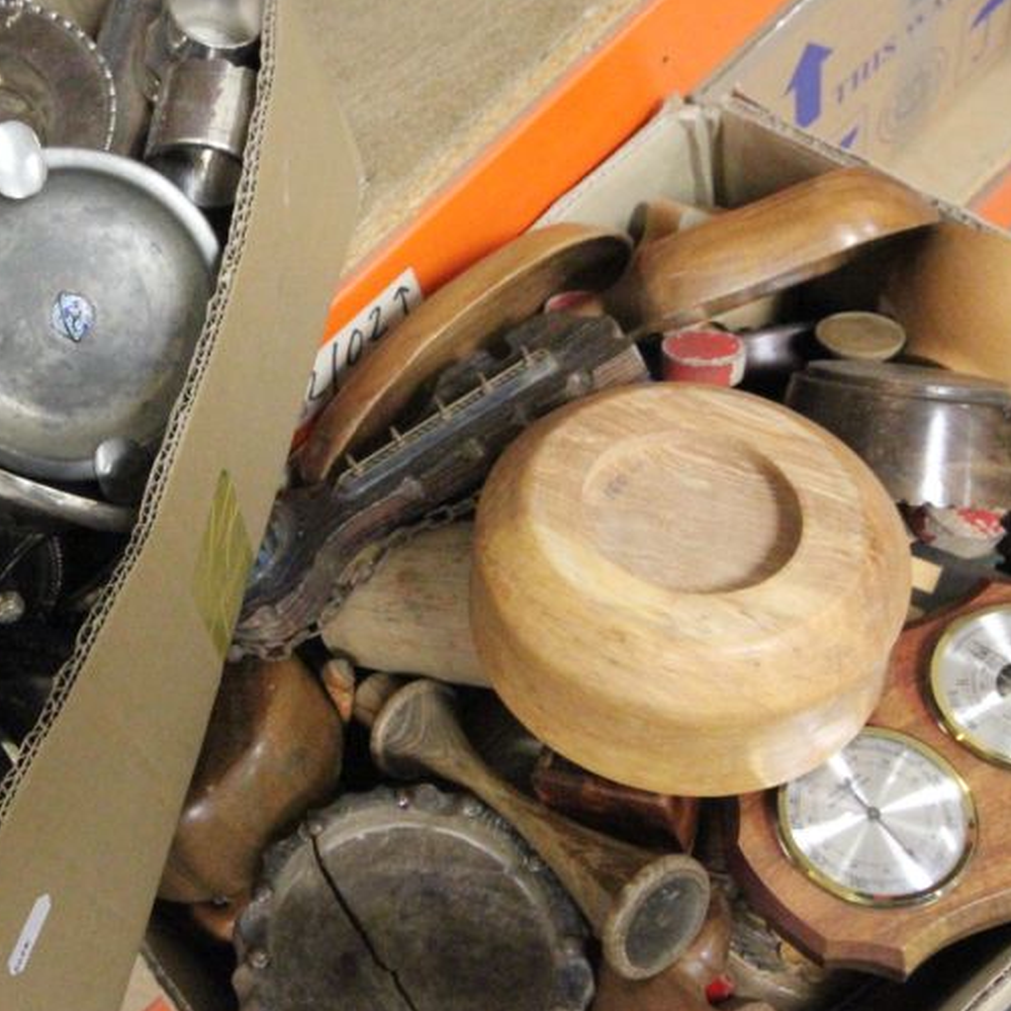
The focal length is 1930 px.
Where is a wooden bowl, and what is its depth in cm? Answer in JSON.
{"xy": [686, 589], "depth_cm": 63.4}
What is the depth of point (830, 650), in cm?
61.9
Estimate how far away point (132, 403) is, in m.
0.681
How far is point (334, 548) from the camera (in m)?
0.719
